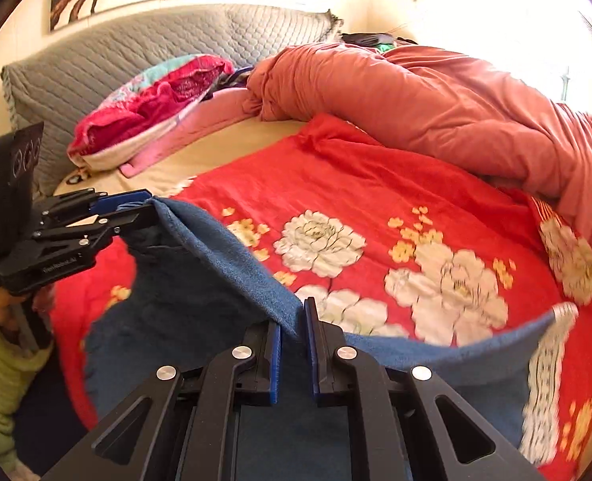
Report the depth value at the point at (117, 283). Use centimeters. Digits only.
26.1
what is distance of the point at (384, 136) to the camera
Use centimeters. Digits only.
46.7
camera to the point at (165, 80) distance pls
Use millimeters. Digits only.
590
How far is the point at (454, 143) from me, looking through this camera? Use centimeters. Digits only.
37.0
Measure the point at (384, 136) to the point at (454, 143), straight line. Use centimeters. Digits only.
15.4
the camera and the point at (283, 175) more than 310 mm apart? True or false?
True.
